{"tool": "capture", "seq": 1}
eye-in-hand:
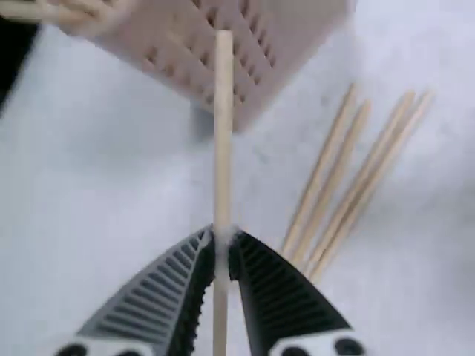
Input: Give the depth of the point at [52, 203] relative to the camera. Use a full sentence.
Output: From the viewpoint of this photo, the point at [52, 203] is 12.5 inches away.
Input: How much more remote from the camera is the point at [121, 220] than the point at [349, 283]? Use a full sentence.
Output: In this image, the point at [121, 220] is behind the point at [349, 283] by roughly 2.4 inches.
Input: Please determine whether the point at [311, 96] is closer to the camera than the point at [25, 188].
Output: yes
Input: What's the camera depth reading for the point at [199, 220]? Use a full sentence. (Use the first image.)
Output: The point at [199, 220] lies at roughly 10.6 inches from the camera.
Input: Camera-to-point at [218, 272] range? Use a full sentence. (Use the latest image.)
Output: The range from the camera to the point at [218, 272] is 5.1 inches.
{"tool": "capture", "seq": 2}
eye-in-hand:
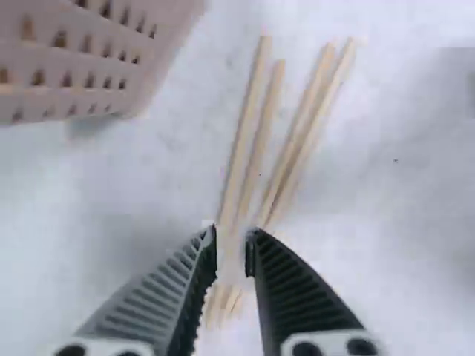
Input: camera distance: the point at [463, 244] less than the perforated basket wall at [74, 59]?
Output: no
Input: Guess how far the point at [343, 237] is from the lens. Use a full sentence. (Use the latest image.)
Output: The point at [343, 237] appears at a camera distance of 8.7 inches.
